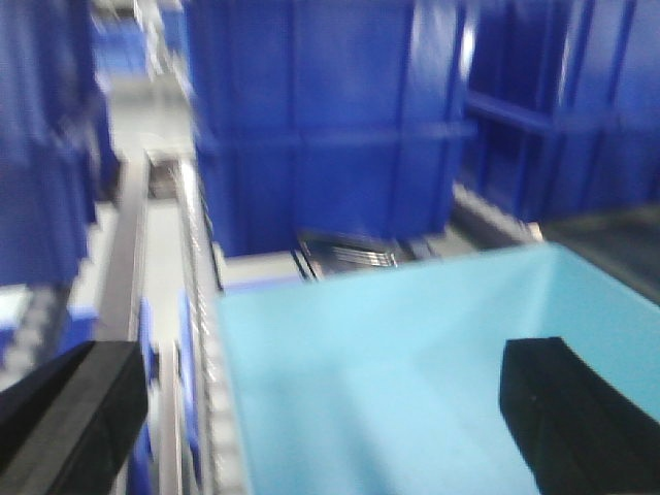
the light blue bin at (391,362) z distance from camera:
46.5 cm
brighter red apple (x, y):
Not in view
